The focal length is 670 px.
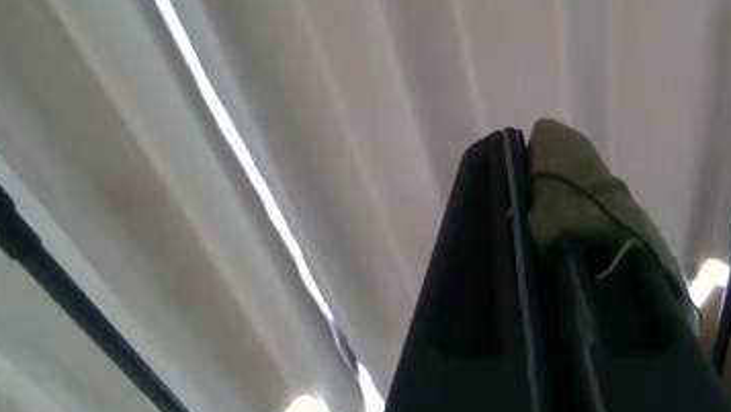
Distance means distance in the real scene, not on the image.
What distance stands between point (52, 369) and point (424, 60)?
690 mm

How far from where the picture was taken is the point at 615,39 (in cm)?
81.6

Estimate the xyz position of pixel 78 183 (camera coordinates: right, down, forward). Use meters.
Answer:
(-0.314, -0.027, 0.812)

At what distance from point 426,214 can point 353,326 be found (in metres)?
0.24

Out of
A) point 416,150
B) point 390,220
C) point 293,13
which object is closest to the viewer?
point 293,13

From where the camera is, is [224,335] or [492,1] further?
[224,335]

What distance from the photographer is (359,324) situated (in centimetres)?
107.1

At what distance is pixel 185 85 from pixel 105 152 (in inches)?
6.27

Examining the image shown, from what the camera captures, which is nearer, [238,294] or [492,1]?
[492,1]

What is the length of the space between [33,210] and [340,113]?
346 mm

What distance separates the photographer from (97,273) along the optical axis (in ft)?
2.92

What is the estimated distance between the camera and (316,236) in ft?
3.02

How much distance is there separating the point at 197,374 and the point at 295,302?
0.715ft

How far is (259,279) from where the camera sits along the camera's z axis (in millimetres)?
968

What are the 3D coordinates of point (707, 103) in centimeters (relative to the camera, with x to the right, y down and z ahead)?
(47.2, -14.3, 87.6)

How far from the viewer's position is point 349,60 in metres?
0.77

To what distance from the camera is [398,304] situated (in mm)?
1098

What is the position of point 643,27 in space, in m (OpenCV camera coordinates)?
(0.348, -0.225, 0.801)

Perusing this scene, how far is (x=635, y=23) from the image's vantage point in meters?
0.80

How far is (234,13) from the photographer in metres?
0.69

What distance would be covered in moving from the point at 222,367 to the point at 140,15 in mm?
629

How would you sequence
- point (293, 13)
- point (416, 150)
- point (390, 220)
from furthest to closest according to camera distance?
point (390, 220) > point (416, 150) > point (293, 13)

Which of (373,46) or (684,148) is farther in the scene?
(684,148)
